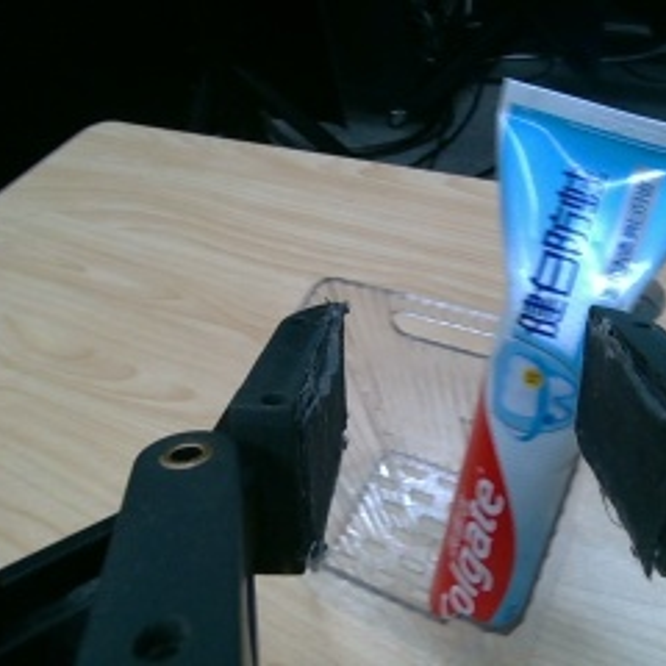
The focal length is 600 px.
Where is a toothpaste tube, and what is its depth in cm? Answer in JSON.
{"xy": [617, 178], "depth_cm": 14.4}
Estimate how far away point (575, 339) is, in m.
0.148
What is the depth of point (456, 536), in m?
0.193
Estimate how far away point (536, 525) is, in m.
0.169
